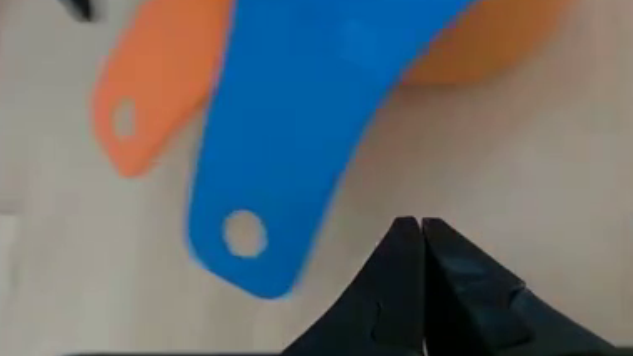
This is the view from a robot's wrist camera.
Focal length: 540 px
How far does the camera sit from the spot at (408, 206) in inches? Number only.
6

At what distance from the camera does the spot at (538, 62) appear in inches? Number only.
6

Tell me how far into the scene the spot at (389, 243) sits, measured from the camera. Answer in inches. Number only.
4

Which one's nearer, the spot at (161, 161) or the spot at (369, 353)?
spot at (369, 353)

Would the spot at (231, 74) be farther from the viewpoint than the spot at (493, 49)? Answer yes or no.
no

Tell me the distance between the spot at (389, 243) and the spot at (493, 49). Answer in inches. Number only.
3

